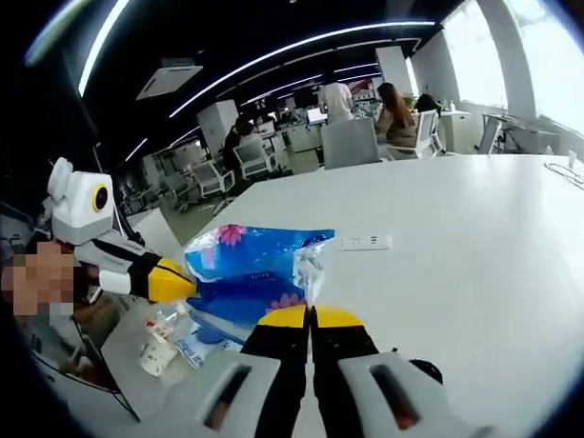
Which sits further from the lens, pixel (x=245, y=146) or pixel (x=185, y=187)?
pixel (x=185, y=187)
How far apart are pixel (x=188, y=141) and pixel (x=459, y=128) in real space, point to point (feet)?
approx. 22.4 ft
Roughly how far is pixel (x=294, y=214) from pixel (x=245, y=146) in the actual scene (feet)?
approx. 8.3 ft
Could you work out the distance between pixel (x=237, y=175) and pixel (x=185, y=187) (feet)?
approx. 7.2 ft
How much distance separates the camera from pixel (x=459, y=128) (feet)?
approx. 6.5 ft
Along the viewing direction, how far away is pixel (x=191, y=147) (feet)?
approx. 17.5 ft
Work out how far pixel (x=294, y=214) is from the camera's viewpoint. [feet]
approx. 2.2 ft
